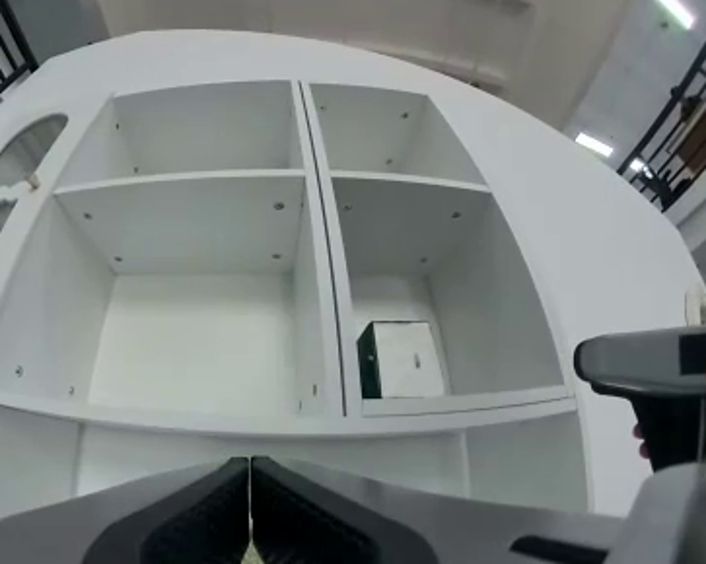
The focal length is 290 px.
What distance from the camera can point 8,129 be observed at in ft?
1.084

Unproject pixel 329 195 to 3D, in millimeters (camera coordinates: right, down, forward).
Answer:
(-26, -111, 379)

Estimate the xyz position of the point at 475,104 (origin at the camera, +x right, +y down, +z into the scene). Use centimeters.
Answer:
(57.8, -77.6, 127.4)

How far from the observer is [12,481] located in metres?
0.146

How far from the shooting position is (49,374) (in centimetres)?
25.5

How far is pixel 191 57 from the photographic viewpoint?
3.632 ft

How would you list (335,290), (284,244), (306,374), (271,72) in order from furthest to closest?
(271,72)
(284,244)
(306,374)
(335,290)

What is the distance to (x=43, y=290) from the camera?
0.260m

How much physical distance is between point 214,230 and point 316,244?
0.214m

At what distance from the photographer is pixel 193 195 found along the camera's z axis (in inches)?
14.63

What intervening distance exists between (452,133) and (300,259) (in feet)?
1.241

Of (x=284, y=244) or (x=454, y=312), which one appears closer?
(x=284, y=244)

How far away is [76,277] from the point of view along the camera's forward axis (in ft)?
1.126

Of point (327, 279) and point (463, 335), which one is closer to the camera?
point (327, 279)

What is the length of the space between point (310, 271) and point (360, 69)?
128.5 centimetres

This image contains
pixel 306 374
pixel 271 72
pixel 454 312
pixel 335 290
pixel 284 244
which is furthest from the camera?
pixel 271 72

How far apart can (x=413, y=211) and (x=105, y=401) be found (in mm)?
613

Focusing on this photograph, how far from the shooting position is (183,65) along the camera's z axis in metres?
1.045

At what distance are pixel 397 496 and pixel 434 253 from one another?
1.800ft

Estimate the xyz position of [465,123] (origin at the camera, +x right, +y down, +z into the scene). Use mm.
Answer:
(454, -597, 1120)

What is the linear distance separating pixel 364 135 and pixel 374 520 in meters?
0.730

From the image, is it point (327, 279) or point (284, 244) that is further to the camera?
point (284, 244)

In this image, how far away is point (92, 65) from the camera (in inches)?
41.19
